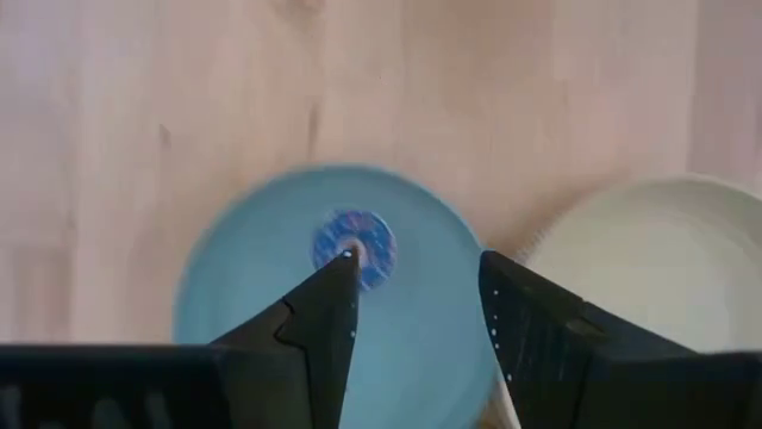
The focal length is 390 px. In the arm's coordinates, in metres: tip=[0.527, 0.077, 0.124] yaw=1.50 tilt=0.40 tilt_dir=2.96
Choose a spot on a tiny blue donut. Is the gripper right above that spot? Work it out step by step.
Tiny blue donut: at (375, 234)
Going straight down, the gripper lands at: (386, 253)
Gap right in the image ≈ -0.007 m
Gap up in the image ≈ 0.012 m
Image right, in the arm's axes = (cos(yaw), sin(yaw)) = (cos(1.50), sin(1.50)) = (0.071, 0.997)
Image up, in the arm's axes = (-sin(yaw), cos(yaw)) = (-0.997, 0.071)
Move = gap right * image right + gap up * image up = -0.007 * (0.071, 0.997) + 0.012 * (-0.997, 0.071) = (-0.012, -0.006) m
Goal = tip + move = (0.527, 0.077) + (-0.012, -0.006) = (0.515, 0.071) m
Distance to move = sqrt((-0.012)^2 + (-0.006)^2) = 0.013 m
Lined up (within 0.02 m)? 0.013 < 0.02, so yes
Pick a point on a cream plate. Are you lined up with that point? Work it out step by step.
Cream plate: at (644, 257)
Going straight down, the gripper lands at: (386, 253)
Gap right in the image ≈ 0.163 m
Gap up in the image ≈ -0.003 m
Image right, in the arm's axes = (cos(yaw), sin(yaw)) = (cos(1.50), sin(1.50)) = (0.071, 0.997)
Image up, in the arm's axes = (-sin(yaw), cos(yaw)) = (-0.997, 0.071)
Move = gap right * image right + gap up * image up = 0.163 * (0.071, 0.997) + (-0.003) * (-0.997, 0.071) = (0.015, 0.162) m
Goal = tip + move = (0.527, 0.077) + (0.015, 0.162) = (0.542, 0.239) m
Distance to move = sqrt(0.015^2 + 0.162^2) = 0.163 m
Lined up (within 0.02 m)? 0.163 >= 0.02, so no
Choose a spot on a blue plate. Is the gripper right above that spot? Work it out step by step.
Blue plate: at (238, 274)
Going straight down, the gripper lands at: (386, 253)
Gap right in the image ≈ -0.086 m
Gap up in the image ≈ -0.013 m
Image right, in the arm's axes = (cos(yaw), sin(yaw)) = (cos(1.50), sin(1.50)) = (0.071, 0.997)
Image up, in the arm's axes = (-sin(yaw), cos(yaw)) = (-0.997, 0.071)
Move = gap right * image right + gap up * image up = -0.086 * (0.071, 0.997) + (-0.013) * (-0.997, 0.071) = (0.007, -0.087) m
Goal = tip + move = (0.527, 0.077) + (0.007, -0.087) = (0.534, -0.010) m
Distance to move = sqrt(0.007^2 + (-0.087)^2) = 0.087 m
Lined up (within 0.02 m)? 0.087 >= 0.02, so no
